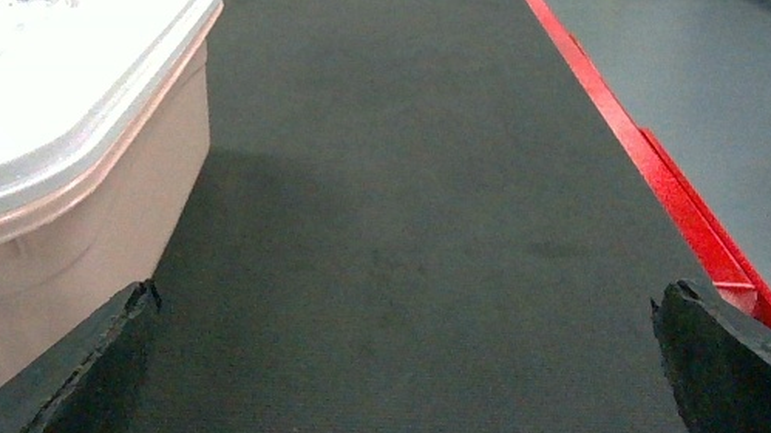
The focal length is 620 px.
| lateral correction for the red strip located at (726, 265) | 25.8 cm right |
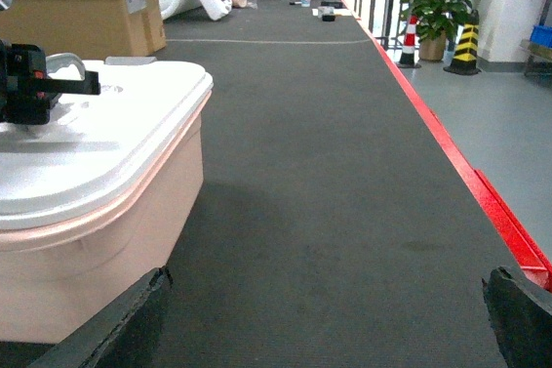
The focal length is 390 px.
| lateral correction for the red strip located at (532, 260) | 25.7 cm right |
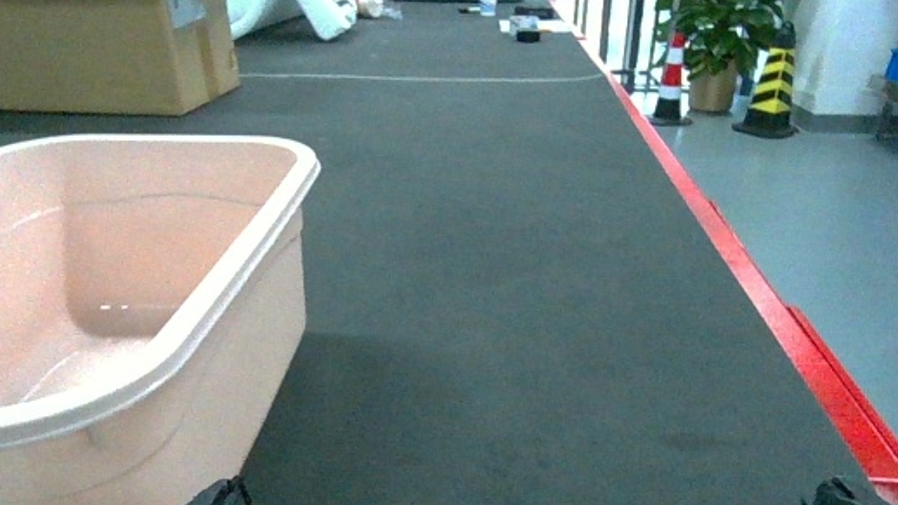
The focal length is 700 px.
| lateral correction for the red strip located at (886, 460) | 25.8 cm right |
